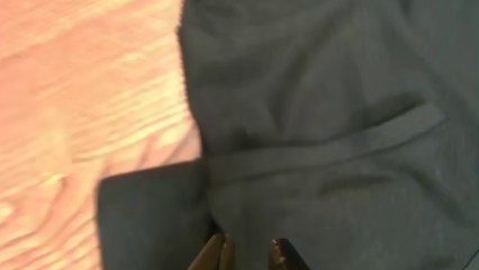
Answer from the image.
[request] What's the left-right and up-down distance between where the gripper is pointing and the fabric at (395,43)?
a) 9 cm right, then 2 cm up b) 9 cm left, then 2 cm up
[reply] a)
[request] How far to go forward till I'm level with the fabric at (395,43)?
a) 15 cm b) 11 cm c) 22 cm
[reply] a)
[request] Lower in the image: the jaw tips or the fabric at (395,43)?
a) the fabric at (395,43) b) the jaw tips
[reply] b)
